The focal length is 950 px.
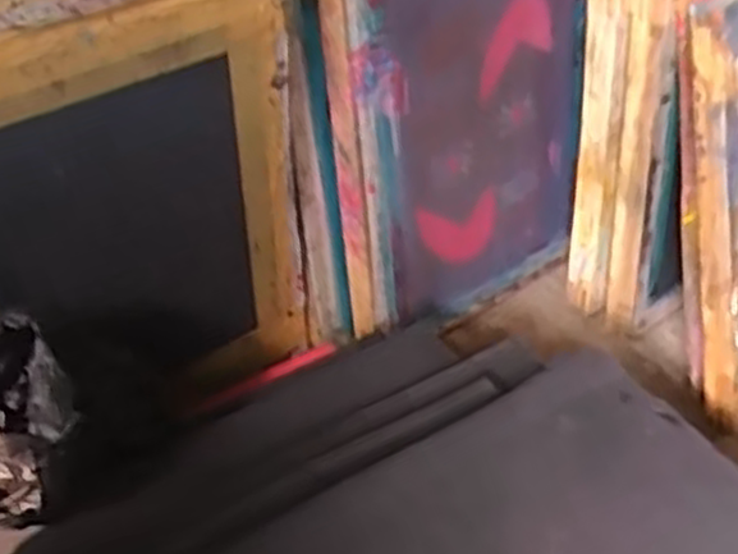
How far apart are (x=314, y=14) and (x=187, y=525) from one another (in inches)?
17.04

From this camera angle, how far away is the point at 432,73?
2.988 ft

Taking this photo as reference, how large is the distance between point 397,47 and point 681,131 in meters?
0.29

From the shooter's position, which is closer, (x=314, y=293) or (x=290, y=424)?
(x=290, y=424)

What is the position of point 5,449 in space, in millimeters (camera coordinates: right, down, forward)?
(-293, 139, 762)

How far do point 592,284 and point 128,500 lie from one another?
588 millimetres

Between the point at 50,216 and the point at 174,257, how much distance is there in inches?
5.20

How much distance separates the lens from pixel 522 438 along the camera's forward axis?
31.74 inches

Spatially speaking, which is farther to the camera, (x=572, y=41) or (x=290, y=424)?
(x=572, y=41)

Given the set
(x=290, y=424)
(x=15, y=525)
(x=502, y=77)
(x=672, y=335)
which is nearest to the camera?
(x=15, y=525)

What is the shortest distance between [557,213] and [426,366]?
320mm

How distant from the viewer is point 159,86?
2.427ft

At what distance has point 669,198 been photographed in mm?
994

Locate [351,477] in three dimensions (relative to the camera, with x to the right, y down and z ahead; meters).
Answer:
(-0.014, 0.160, 0.755)

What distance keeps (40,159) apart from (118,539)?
292 millimetres

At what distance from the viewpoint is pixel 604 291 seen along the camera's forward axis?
1.09m

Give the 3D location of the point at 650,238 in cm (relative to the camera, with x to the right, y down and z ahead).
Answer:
(30.3, -4.1, 102.9)

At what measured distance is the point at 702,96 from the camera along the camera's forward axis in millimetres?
867

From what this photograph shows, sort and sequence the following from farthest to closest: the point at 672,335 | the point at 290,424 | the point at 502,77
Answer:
the point at 672,335
the point at 502,77
the point at 290,424

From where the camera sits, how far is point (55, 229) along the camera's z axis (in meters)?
0.77

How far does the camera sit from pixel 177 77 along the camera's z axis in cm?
74.7

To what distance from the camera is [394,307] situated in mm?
1014

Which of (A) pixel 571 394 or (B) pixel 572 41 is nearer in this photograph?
(A) pixel 571 394
